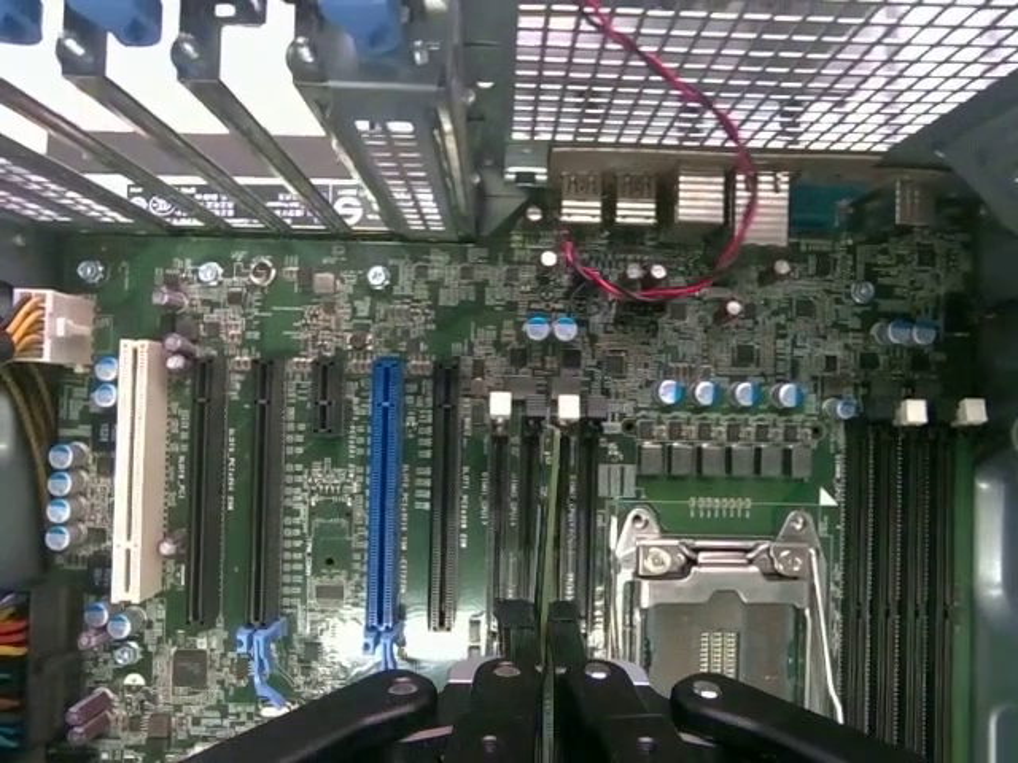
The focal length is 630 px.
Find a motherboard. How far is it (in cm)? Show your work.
Pixel: (422, 433)
Opposite edges: (81, 485), (962, 483)
Apparent size = √((962 - 81)² + (485 - 483)²) = 881 px
Actual size ≈ 30.6 cm
Distance from the camera = focal length · actual size / apparent size = 630 · 30.6 / 881 = 21.9 cm
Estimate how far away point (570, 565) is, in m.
0.215
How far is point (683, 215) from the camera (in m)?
0.191
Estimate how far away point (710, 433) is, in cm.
21.7
